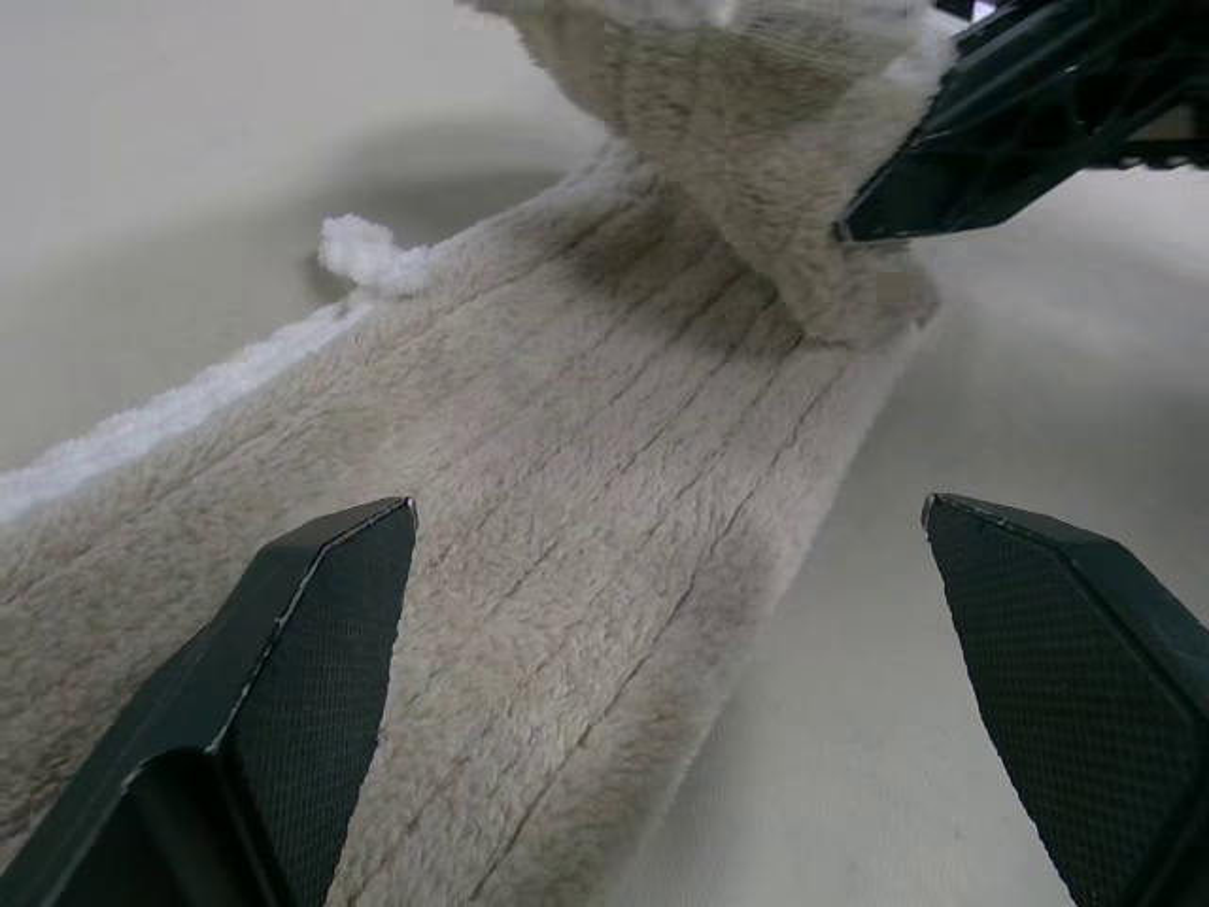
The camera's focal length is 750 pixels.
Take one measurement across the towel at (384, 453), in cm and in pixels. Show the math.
Actual size ≈ 14.5 cm
Edge pixels: (48, 453), (854, 453)
Apparent size = 854 − 48 = 806 px
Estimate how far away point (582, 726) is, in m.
0.103
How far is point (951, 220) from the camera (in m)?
0.133
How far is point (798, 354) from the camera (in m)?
0.166
